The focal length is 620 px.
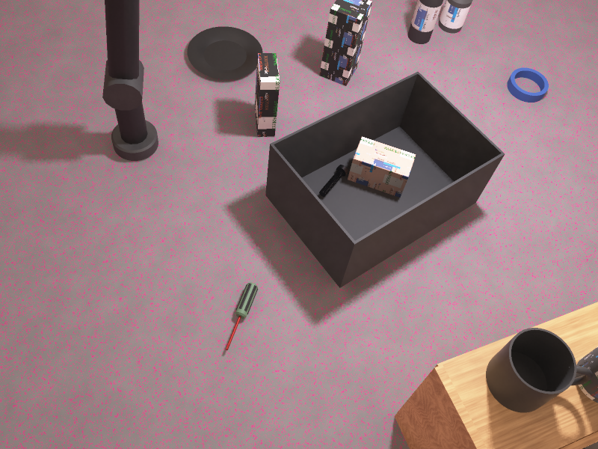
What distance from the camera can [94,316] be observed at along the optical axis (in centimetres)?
113.2

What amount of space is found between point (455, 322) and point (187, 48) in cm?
89.6

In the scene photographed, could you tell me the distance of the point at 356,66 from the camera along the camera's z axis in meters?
1.535

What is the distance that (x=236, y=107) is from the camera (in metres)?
1.435

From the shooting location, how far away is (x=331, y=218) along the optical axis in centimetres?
109.6

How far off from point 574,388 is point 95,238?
886mm

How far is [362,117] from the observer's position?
1305mm

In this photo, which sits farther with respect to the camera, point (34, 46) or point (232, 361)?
point (34, 46)

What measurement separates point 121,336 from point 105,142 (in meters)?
0.455

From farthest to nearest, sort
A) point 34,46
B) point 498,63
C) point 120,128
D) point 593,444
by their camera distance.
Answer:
point 498,63 > point 34,46 > point 120,128 > point 593,444

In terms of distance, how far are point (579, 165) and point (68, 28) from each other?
127.0cm

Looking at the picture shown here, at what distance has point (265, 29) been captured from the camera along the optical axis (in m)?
1.585

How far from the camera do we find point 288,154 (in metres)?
1.231

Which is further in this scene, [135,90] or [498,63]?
[498,63]

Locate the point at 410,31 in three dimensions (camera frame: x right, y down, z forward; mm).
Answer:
(288, -502, 1605)

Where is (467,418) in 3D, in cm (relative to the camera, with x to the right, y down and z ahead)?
(22.9, 26.3, 83.8)

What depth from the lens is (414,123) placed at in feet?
4.575

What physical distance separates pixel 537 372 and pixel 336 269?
42.4 cm

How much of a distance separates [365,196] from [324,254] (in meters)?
0.202

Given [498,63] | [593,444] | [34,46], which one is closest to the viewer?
[593,444]

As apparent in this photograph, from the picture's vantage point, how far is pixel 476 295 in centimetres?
123.0

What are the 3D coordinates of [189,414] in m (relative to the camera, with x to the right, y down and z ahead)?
(-0.187, 0.324, 1.055)
